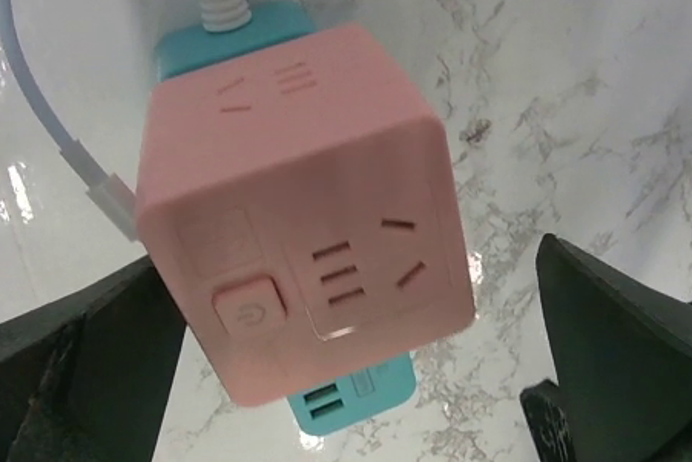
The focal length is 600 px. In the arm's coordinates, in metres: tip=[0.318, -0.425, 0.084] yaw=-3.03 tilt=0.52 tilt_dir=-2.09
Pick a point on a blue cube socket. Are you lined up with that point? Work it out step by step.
Blue cube socket: pixel (365, 393)
Spot straight below the gripper: (362, 257)
Offset right in the image ≈ 0.014 m
Offset up in the image ≈ -0.091 m
Image right, in the arm's axes = (cos(yaw), sin(yaw)) = (cos(-3.03), sin(-3.03)) = (-0.994, -0.111)
Image up, in the arm's axes = (-sin(yaw), cos(yaw)) = (0.111, -0.994)
Move = offset right × image right + offset up × image up = 0.014 × (-0.994, -0.111) + (-0.091) × (0.111, -0.994) = (-0.024, 0.089) m
Target = tip + move = (0.318, -0.425) + (-0.024, 0.089) = (0.294, -0.336) m
Length of the move = √((-0.024)² + 0.089²) = 0.092 m
Lined up (within 0.02 m)? 0.092 ≥ 0.02, so no
